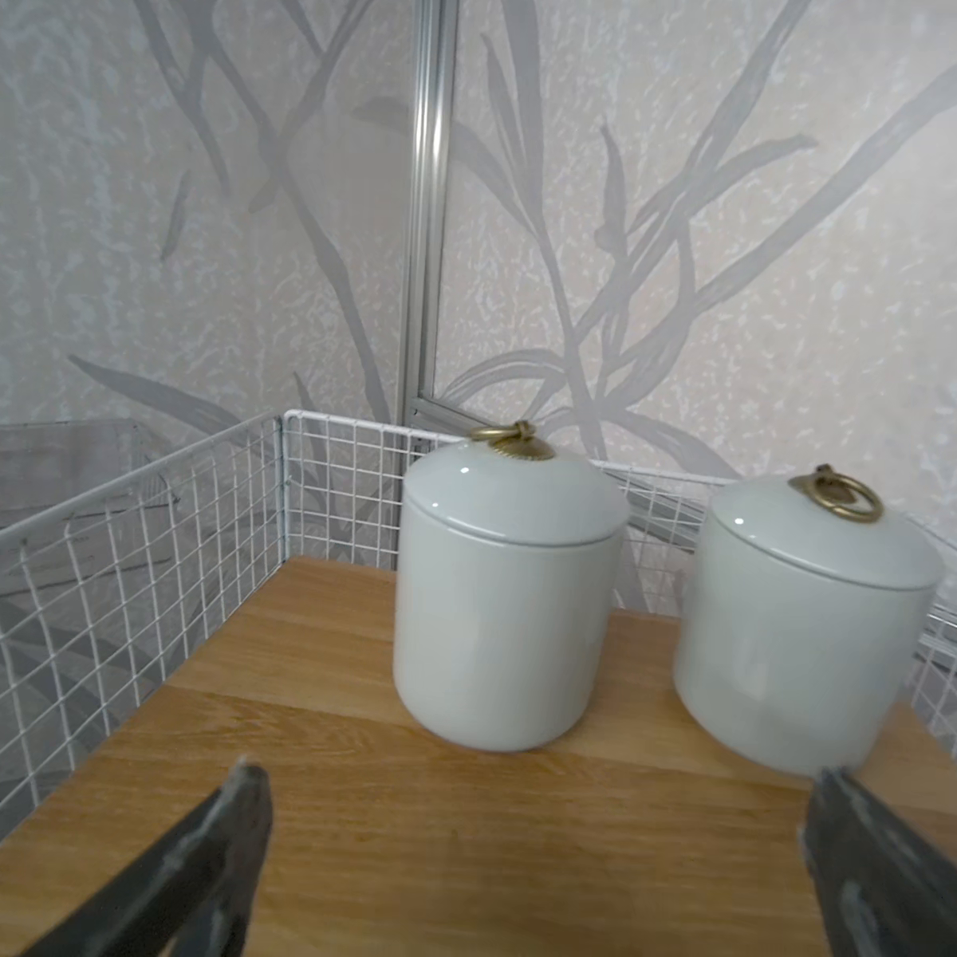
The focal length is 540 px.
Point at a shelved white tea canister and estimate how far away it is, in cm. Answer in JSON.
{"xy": [513, 520], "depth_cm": 16.1}
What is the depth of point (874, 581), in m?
0.16
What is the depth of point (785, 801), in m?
0.18
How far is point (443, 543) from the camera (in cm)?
16.3
